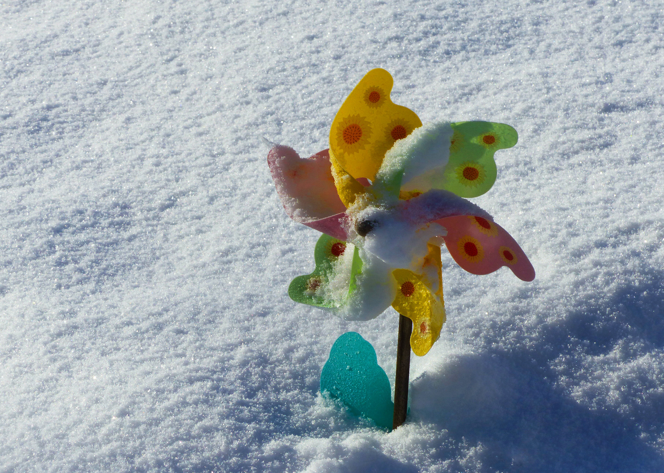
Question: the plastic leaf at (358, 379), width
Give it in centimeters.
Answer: 5.4 cm

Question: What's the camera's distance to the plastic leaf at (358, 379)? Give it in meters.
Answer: 0.820 m

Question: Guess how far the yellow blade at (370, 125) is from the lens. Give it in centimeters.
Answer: 75.9 cm

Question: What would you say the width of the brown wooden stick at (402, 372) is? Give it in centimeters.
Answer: 1.1 cm

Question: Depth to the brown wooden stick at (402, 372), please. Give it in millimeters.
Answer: 792 mm

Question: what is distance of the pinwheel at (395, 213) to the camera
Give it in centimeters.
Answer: 73.1 cm

